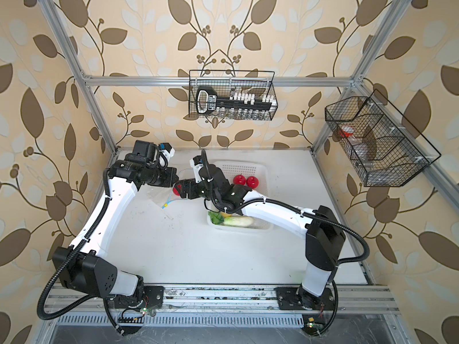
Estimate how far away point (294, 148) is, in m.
1.251
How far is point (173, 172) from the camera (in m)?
0.672
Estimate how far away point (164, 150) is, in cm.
69.2
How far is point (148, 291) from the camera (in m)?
0.762
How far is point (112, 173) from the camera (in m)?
0.517
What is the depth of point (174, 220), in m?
0.949
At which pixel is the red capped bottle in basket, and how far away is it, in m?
(347, 131), 0.816 m
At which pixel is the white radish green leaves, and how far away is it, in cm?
(216, 218), 87.6 cm
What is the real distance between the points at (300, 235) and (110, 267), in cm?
42.7
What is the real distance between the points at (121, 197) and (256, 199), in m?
0.344
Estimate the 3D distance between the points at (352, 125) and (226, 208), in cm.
70.3
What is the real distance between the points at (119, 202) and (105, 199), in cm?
3.2
